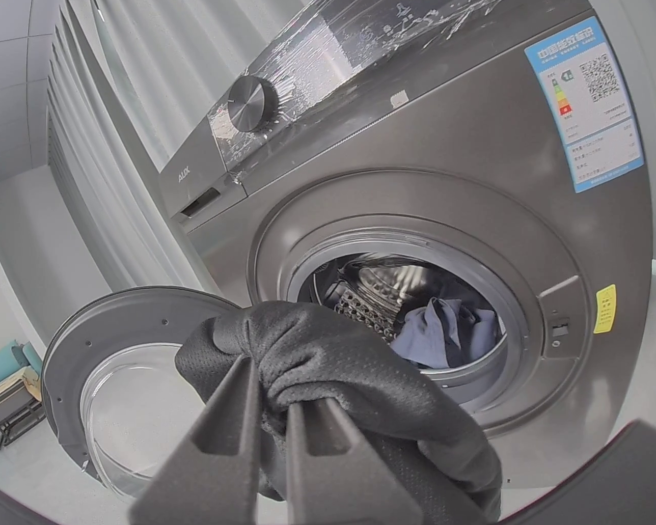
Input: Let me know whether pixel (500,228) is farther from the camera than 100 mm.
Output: Yes.
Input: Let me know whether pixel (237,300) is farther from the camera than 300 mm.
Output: Yes.
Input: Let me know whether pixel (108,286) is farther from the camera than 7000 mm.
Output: No.
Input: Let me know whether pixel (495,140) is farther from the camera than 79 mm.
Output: Yes.
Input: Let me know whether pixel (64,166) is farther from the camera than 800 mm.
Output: Yes.
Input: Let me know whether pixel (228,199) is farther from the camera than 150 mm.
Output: Yes.
